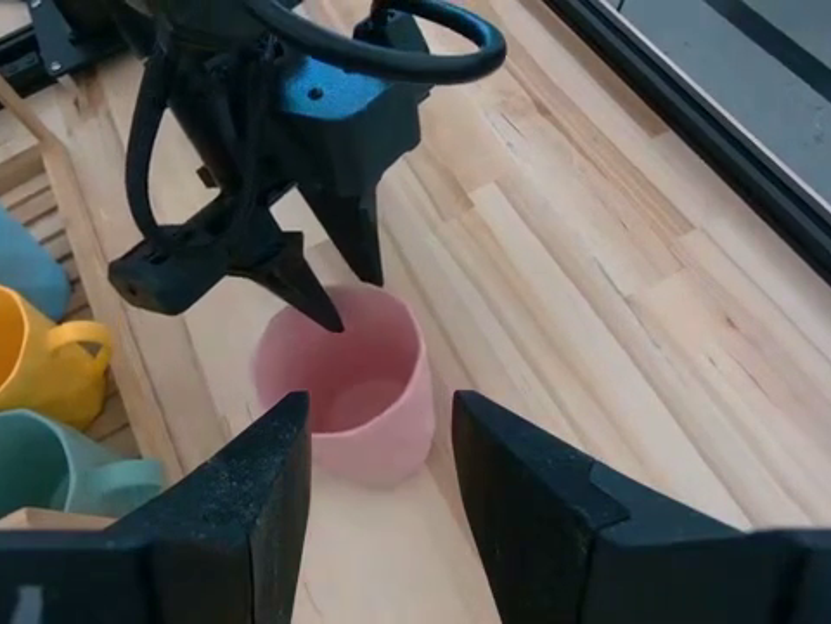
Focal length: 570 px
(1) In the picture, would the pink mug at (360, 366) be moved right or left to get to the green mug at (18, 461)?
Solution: left
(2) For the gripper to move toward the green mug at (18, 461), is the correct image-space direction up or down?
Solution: down
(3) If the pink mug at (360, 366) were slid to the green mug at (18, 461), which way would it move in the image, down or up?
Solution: down
